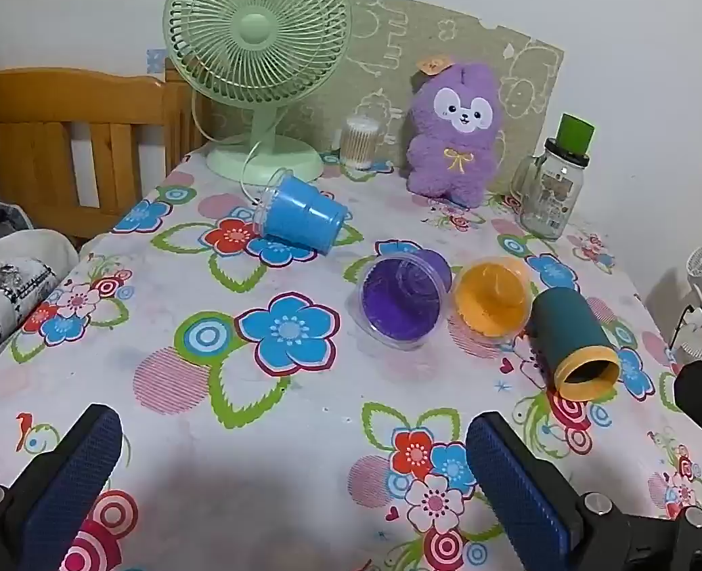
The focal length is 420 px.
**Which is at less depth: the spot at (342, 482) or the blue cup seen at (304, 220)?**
the spot at (342, 482)

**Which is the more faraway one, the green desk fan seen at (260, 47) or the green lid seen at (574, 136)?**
the green lid

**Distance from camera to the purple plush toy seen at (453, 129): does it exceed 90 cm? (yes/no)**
no

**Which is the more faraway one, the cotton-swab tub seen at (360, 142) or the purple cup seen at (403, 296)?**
the cotton-swab tub

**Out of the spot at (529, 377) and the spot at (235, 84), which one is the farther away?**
the spot at (235, 84)

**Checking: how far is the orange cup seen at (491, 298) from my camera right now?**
about 40.4 cm

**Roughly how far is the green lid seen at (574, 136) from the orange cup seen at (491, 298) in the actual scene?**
about 30.8 cm

